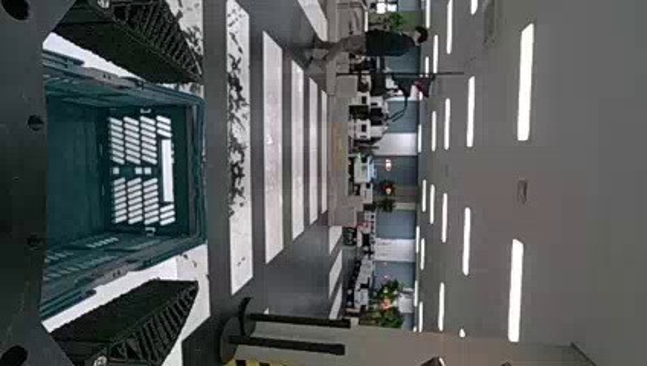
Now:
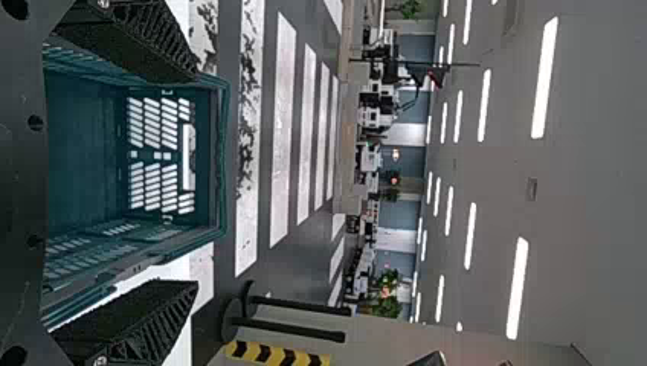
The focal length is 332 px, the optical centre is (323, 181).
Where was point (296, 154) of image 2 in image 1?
[288, 169]
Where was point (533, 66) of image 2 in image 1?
[514, 71]
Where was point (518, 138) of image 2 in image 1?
[505, 141]
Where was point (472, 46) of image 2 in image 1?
[455, 55]
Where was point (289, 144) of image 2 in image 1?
[280, 159]
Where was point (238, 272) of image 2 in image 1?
[235, 290]
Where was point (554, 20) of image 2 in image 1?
[530, 26]
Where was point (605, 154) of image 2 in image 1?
[588, 152]
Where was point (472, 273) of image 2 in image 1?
[470, 278]
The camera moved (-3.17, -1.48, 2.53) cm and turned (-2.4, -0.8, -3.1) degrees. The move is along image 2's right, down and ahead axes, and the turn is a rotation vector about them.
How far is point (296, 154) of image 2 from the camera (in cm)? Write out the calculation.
In image 1: (288, 169)
Lens distortion: small
With the camera's turn undone = (288, 169) rotated by (2.4, 0.8, 3.1) degrees = (294, 153)
Disparity in x = 294 - 296 = -2 px, too small to triangulate
Depth: about 391.8 cm
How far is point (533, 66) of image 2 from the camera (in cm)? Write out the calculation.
In image 1: (514, 71)
Lens distortion: small
With the camera's turn undone = (514, 71) rotated by (2.4, 0.8, 3.1) degrees = (529, 65)
Disparity in x = 529 - 533 = -4 px, too small to triangulate
Depth: about 399.5 cm
